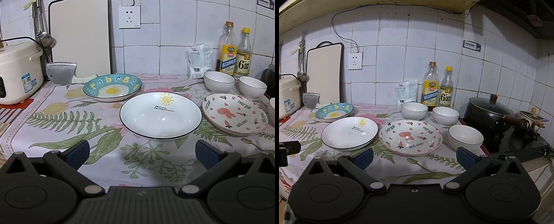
1. What is the Euclidean distance between the rice cooker at (13, 72) and the surface at (82, 71)?
1. 17.0 cm 2. 29.0 cm
2.
2. Tell me how far into the scene the surface at (23, 166) sits, measured from the camera.
1. 11.7 cm 2. 4.3 cm 3. 7.1 cm 4. 19.2 cm
3.
3. In terms of depth, which comes first from the camera: the surface at (265, 50) or the rice cooker at (13, 72)?
1. the rice cooker at (13, 72) 2. the surface at (265, 50)
1.
